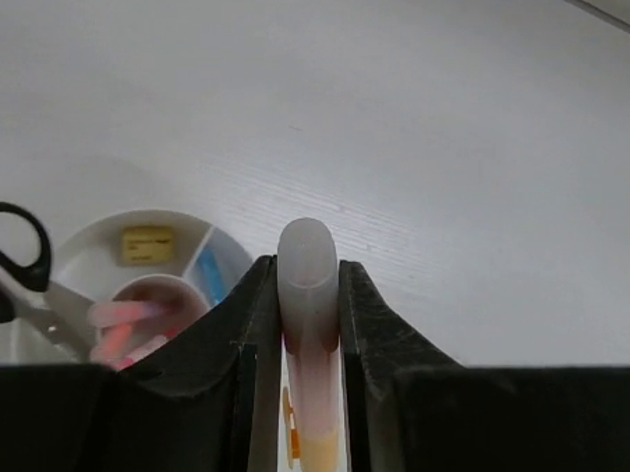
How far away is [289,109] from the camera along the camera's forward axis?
1.593 feet

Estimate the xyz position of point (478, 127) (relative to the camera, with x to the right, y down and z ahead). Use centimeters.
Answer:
(17.1, -11.3, 55.7)

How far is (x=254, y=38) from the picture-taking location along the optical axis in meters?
0.486

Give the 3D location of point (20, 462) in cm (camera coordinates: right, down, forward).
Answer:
(-1.7, 1.3, 3.2)

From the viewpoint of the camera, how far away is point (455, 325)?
1.660 feet

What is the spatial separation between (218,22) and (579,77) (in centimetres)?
42.5

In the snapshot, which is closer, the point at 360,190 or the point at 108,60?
the point at 108,60

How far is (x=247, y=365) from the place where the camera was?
81 millimetres

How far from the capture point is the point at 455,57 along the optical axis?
22.12 inches

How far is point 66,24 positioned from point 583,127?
21.27 inches

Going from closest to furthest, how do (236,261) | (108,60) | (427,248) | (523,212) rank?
(236,261)
(108,60)
(427,248)
(523,212)

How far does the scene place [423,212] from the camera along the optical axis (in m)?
0.515

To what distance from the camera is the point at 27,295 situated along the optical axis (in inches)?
12.05

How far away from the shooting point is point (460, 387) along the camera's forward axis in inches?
1.31

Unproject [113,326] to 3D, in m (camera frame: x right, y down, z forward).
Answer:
(-0.106, 0.048, 0.295)

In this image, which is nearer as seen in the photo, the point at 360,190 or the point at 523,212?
the point at 360,190

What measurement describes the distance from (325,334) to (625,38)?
0.718m

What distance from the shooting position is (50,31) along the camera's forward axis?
0.427 m

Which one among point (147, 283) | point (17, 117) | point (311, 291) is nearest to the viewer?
point (311, 291)

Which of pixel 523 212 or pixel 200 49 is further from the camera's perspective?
pixel 523 212

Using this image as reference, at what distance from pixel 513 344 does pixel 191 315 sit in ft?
1.106

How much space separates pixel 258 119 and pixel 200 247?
0.171 metres
